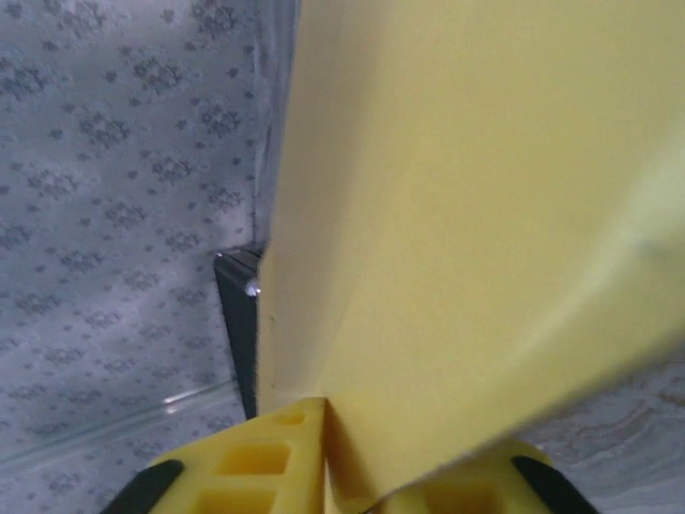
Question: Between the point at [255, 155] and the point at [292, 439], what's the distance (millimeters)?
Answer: 494

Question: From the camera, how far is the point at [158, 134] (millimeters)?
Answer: 494

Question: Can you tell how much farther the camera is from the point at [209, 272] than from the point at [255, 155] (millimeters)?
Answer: 135

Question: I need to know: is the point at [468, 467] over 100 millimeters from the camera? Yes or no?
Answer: No

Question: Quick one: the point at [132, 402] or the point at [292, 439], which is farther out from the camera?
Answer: point at [132, 402]

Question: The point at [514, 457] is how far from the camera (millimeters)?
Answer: 64

